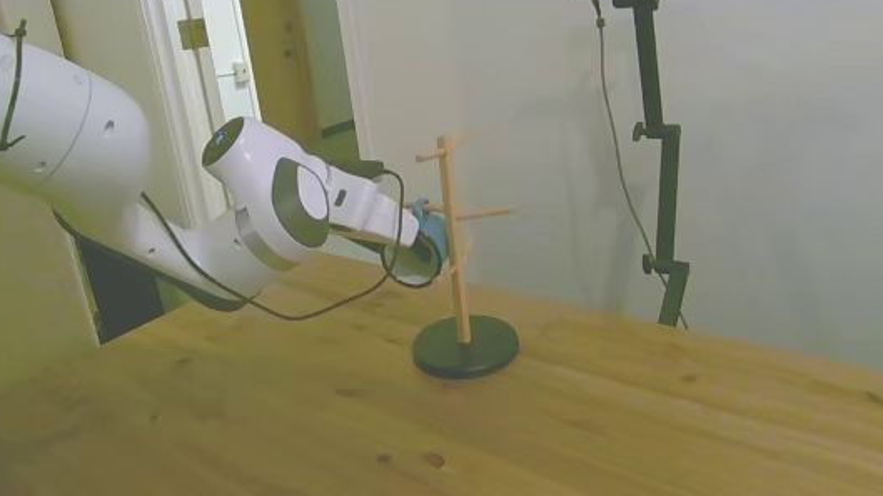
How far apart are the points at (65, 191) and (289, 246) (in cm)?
22.4
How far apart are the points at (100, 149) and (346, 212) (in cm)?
31.8
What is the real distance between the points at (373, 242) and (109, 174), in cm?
48.8
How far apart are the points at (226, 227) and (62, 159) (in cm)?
22.0
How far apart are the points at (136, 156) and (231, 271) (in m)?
0.197
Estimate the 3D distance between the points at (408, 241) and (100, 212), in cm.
36.7
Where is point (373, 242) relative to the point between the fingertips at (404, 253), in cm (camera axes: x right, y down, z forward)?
-4.7, -1.4, 0.8
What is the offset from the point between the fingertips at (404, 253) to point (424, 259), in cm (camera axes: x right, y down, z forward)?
2.8, 0.5, -4.1
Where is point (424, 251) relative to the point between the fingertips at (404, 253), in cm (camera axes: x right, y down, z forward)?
2.8, -0.7, -4.4
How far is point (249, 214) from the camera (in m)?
0.682
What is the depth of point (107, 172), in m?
0.529
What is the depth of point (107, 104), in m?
0.527
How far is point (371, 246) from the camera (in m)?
0.965
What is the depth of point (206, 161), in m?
0.724
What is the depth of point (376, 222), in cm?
78.7
